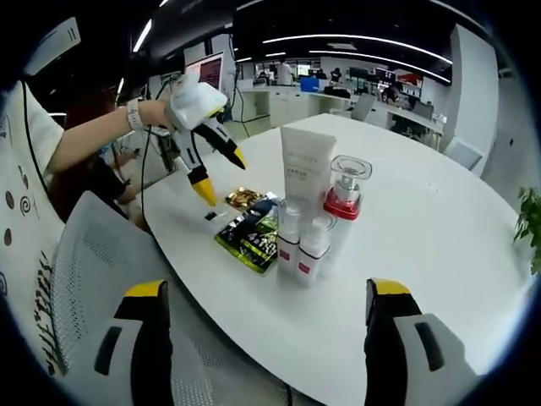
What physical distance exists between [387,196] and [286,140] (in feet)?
1.11

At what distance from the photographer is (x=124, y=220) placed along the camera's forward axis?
0.26m

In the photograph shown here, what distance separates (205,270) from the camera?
0.25 meters

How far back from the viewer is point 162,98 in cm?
21.1

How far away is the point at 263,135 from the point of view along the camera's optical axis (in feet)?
2.31

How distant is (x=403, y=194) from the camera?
1.217 feet

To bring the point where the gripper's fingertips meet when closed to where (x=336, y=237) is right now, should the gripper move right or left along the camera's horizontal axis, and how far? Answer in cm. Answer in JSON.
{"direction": "right", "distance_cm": 6.3}

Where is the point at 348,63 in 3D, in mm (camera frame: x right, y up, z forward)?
(2295, 3978, 3531)

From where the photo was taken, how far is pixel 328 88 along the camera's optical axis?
212.6 centimetres

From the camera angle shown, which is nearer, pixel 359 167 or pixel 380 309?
pixel 380 309

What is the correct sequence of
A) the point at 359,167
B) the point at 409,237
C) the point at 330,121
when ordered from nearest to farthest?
the point at 359,167, the point at 409,237, the point at 330,121

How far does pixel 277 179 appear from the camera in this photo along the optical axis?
0.44m

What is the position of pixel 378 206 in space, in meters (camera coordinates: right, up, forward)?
(0.243, -0.006, 0.341)

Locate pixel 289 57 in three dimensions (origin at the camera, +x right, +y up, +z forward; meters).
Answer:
(0.648, 4.398, 4.006)

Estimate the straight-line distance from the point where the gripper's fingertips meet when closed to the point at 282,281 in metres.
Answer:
0.12

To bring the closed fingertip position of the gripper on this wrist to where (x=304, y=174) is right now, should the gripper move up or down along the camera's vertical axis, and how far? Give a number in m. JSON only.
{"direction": "up", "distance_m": 0.085}

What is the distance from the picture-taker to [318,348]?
0.514ft

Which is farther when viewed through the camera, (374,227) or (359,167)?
(374,227)

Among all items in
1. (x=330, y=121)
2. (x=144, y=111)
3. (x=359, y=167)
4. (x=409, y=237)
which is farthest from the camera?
(x=330, y=121)

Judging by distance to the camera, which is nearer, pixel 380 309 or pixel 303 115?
pixel 380 309

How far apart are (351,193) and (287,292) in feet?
0.51

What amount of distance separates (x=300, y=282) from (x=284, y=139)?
182 millimetres

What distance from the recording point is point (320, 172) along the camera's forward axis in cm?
16.5

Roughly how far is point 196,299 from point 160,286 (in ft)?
0.55

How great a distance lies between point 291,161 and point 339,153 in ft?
1.48

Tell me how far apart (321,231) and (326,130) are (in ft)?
2.42

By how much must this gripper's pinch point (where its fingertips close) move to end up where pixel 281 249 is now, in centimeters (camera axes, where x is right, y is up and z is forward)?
(0.4, 0.1, 8.2)
